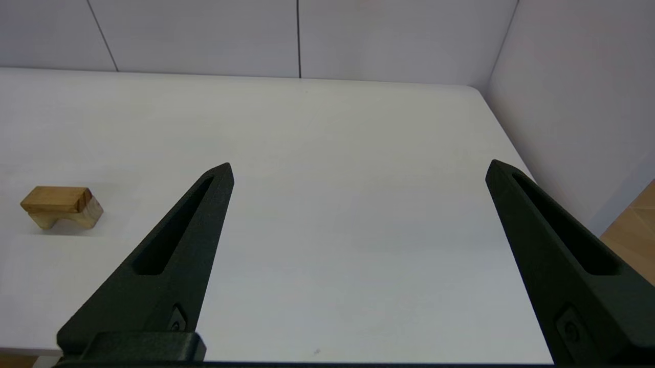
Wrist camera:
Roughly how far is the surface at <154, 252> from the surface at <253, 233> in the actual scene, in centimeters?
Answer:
About 30.5 centimeters apart.
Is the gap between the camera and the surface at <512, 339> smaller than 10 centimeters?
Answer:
no
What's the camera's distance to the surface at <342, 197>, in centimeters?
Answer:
That's 43.5 centimeters.
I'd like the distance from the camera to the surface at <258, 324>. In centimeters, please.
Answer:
About 30.3 centimeters.
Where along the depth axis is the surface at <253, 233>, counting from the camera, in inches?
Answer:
Roughly 15.1 inches.
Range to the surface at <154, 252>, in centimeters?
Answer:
Depth: 8.4 centimeters.
